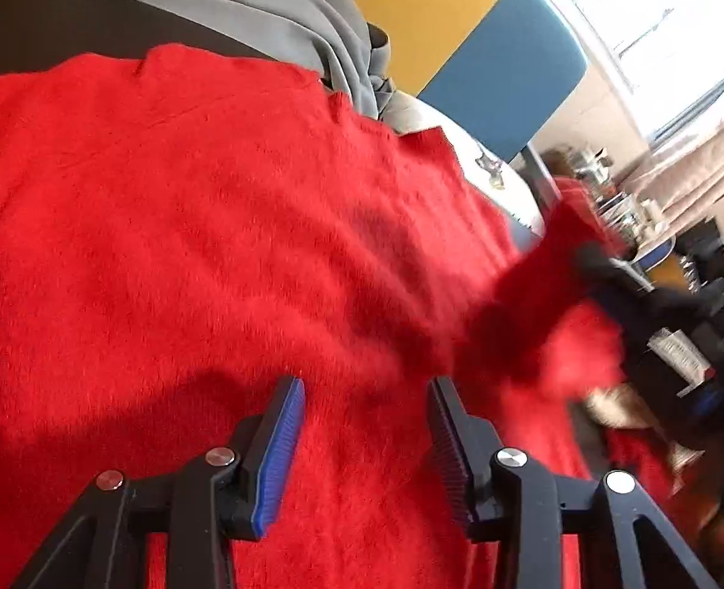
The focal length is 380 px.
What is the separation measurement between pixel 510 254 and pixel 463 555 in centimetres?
29.6

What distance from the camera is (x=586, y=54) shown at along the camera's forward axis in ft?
3.189

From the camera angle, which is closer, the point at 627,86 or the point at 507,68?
the point at 507,68

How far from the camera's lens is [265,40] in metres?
0.451

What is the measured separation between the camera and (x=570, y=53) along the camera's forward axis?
0.772 meters

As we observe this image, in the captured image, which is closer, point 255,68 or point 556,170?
point 255,68

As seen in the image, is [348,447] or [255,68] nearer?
[348,447]

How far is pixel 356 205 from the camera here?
0.239 meters

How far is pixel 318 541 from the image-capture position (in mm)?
123

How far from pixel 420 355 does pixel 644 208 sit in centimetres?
164.3

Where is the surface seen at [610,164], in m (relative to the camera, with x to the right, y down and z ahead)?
(1.045, -0.538, 1.269)

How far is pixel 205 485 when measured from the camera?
6.9 centimetres

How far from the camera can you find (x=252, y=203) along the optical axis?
185mm

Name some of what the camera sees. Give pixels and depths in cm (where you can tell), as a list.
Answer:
- red sweater (201, 248): 15.6 cm
- dark bench (4, 20)

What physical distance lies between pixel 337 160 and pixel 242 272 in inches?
4.92

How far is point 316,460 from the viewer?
0.140m

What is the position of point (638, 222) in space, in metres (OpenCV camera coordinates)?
(1.147, -0.290, 1.242)

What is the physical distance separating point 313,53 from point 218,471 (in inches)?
24.15
